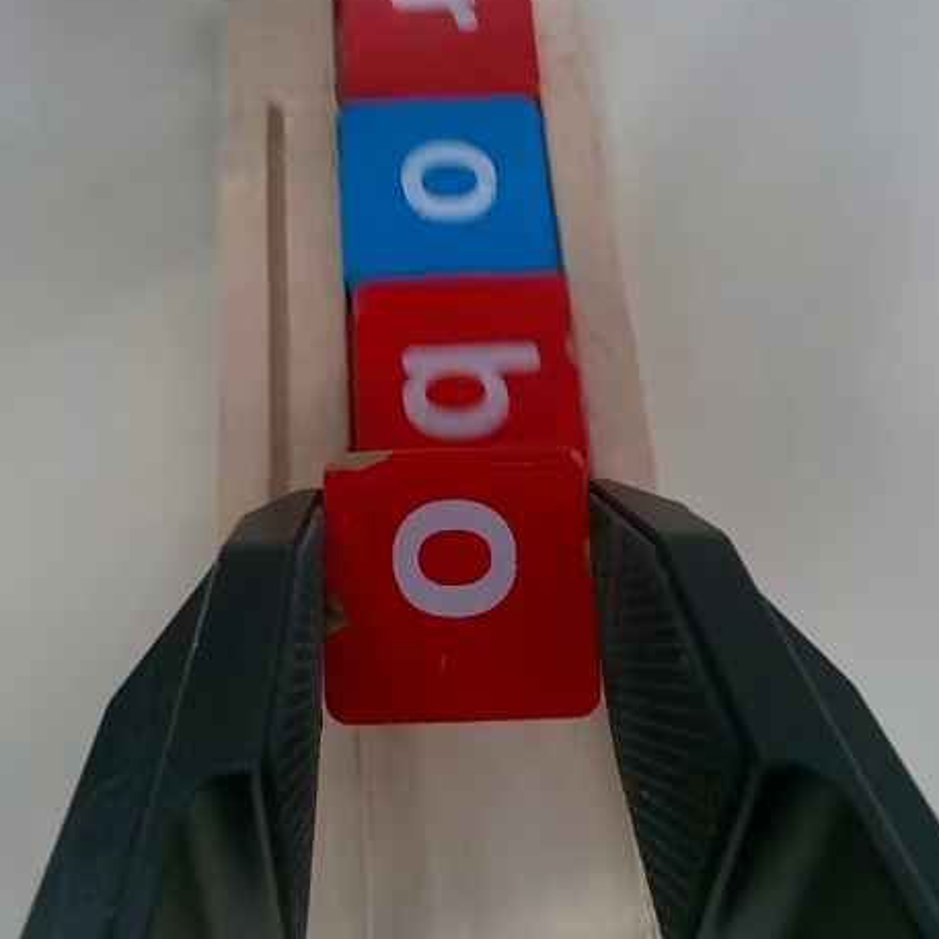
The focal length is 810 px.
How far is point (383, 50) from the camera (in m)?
0.121
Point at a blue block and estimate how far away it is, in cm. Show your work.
Location: (440, 177)
Edge pixels: (342, 198), (548, 177)
Size in the image = sqrt((548 - 342)^2 + (198 - 177)^2) = 207 px
Real size ≈ 3.0 cm
Distance = focal length * real size / size in the image = 810 * 3.0 / 207 = 11.7 cm
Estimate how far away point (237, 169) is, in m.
0.126
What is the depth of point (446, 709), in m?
0.093
